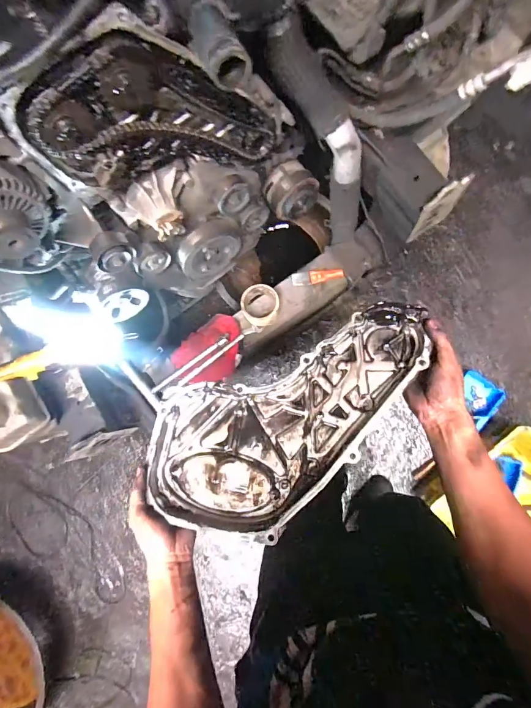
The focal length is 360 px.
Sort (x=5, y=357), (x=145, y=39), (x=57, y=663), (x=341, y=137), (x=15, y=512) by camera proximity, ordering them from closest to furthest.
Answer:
(x=145, y=39) → (x=341, y=137) → (x=5, y=357) → (x=57, y=663) → (x=15, y=512)

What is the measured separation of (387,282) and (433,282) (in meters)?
0.17

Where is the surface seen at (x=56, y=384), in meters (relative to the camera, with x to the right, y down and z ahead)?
(-0.475, 0.070, 0.820)

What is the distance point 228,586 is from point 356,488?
0.61m

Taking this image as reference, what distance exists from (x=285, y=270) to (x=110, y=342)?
31.58 inches

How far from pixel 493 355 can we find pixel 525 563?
1186mm

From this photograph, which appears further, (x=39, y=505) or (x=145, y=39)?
(x=39, y=505)

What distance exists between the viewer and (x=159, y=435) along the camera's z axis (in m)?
0.53

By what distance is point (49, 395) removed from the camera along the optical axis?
0.81m

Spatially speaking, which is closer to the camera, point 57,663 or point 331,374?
point 331,374

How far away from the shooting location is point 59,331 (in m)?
0.85

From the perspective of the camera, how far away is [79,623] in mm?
1375

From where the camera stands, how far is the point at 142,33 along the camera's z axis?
440mm

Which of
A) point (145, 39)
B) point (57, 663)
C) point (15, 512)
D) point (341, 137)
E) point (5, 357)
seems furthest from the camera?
point (15, 512)

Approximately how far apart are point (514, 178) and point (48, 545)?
2.34 meters

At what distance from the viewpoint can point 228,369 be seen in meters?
0.91

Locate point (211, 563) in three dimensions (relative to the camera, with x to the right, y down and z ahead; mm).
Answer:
(-204, 800, 1378)

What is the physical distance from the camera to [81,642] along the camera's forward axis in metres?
1.36

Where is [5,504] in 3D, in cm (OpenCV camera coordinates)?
(-107.7, 62.4, 149.3)

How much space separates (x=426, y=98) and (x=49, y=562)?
192.1cm

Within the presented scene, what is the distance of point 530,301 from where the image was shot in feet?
4.46

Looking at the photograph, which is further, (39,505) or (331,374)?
(39,505)

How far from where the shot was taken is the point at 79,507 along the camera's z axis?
1.44m
